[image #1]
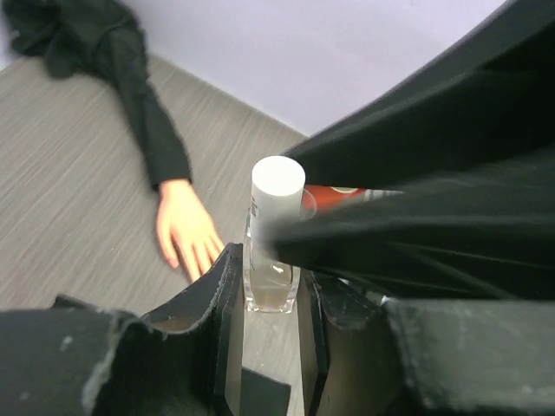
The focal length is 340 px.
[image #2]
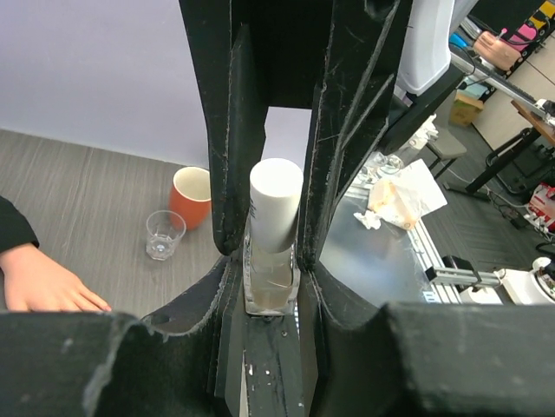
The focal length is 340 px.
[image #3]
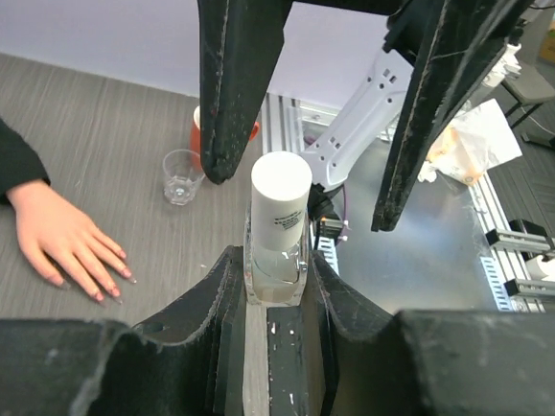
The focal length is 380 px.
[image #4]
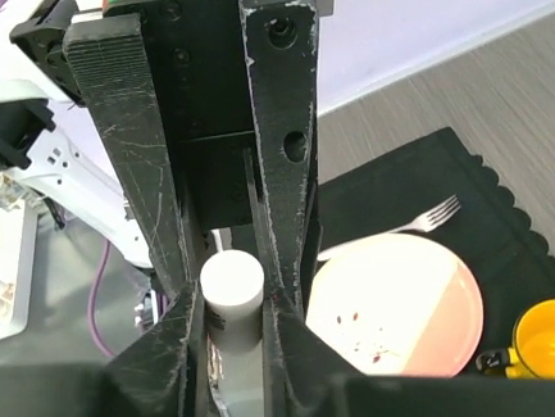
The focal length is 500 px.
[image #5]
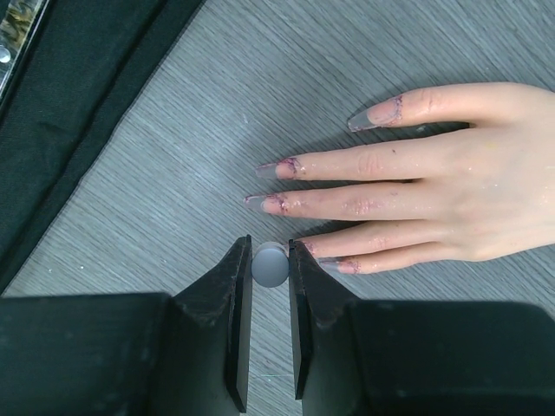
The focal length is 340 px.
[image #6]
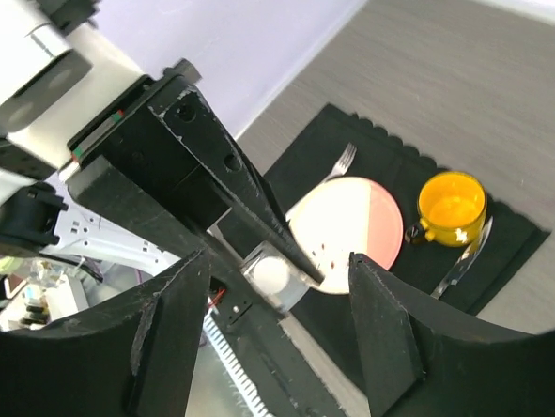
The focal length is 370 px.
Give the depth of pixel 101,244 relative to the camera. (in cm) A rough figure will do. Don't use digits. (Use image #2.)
Fifty-seven centimetres
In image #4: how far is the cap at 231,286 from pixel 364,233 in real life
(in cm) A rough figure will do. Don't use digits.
Fifty-eight centimetres
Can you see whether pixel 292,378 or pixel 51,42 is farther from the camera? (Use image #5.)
Pixel 292,378
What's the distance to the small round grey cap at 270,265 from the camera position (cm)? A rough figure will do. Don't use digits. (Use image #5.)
Thirteen centimetres
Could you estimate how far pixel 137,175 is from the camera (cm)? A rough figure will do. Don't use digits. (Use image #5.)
Eighteen centimetres
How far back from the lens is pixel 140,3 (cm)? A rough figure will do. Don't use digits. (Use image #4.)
Fourteen centimetres
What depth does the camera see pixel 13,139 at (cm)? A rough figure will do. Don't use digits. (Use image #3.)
Fifty-one centimetres
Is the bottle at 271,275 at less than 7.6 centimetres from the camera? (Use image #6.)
No
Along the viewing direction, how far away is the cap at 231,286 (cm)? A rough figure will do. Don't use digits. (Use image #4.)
Twelve centimetres
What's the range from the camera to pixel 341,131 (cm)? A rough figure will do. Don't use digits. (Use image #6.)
Seventy-three centimetres
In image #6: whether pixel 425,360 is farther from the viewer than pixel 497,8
No
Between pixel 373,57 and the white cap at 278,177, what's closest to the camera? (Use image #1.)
The white cap at 278,177
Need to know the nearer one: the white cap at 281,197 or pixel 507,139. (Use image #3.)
The white cap at 281,197
